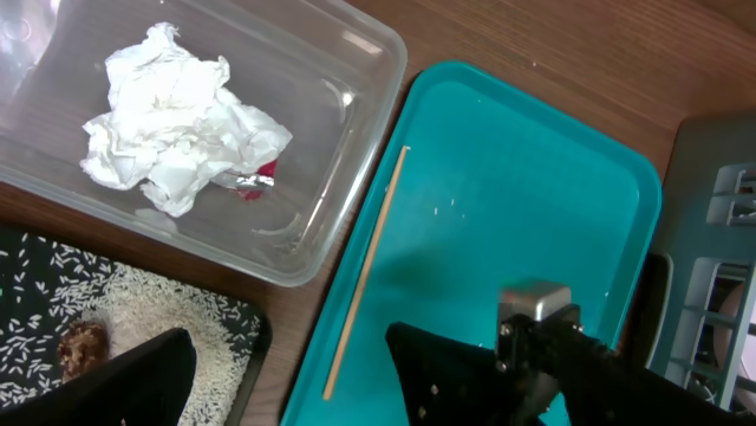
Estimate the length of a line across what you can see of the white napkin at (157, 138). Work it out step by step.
Actual span ≈ 11.7 cm
Opposite edges: (104, 185), (230, 74)
Span in pixels = sqrt((230 - 104)^2 + (185 - 74)^2) = 168 px
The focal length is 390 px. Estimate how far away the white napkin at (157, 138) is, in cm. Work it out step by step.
Distance from the camera = focal length * actual span / span in pixels = 390 * 11.7 / 168 = 27.2 cm
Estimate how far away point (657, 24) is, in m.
0.43
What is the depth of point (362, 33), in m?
0.26
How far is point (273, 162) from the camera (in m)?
0.29
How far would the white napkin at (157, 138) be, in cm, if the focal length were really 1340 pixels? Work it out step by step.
Distance from the camera = focal length * actual span / span in pixels = 1340 * 11.7 / 168 = 93.3 cm
